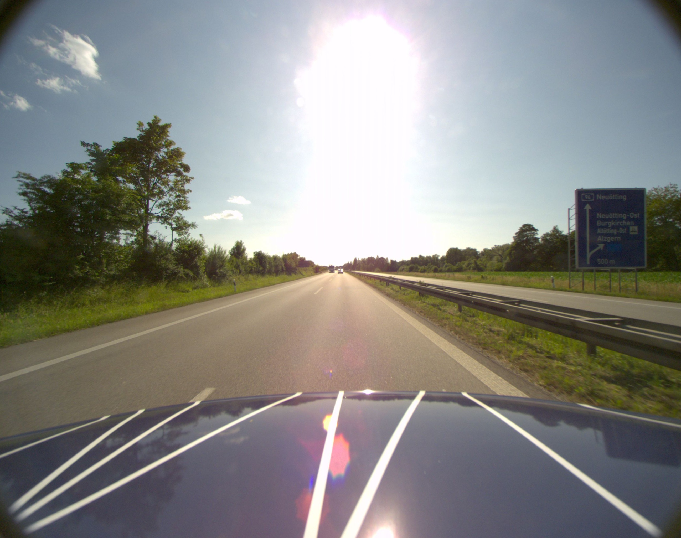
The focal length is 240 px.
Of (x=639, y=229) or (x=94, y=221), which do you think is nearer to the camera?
(x=94, y=221)

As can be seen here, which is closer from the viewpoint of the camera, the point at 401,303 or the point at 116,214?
the point at 401,303

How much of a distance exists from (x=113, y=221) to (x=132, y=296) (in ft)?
13.1

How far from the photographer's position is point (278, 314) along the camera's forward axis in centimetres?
922

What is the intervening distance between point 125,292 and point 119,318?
5.48 m

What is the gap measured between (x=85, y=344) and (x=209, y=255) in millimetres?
18129

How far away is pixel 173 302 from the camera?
14.4 metres

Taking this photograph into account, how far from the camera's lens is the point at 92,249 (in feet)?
38.8

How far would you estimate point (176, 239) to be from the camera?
59.8ft

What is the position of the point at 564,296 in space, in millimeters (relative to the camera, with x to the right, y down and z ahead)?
(12851, 1456, 13818)

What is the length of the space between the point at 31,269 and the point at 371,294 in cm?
1569

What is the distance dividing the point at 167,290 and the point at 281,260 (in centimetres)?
3216

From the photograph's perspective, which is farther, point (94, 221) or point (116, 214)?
point (116, 214)

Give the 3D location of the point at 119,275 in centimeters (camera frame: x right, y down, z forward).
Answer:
(-1224, 21, 1319)

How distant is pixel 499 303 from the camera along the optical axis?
10879mm

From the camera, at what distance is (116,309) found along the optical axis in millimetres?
11549

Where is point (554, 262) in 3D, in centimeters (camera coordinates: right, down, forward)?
(6139, -271, 6902)

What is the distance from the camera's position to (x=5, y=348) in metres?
5.95

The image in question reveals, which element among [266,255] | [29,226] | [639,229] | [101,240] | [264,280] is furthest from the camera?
[266,255]

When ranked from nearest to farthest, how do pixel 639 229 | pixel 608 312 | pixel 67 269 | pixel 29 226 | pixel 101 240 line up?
pixel 608 312, pixel 29 226, pixel 67 269, pixel 101 240, pixel 639 229

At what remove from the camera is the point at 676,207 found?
1863 inches

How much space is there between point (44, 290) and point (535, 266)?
10198 centimetres

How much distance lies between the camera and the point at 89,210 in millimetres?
11131
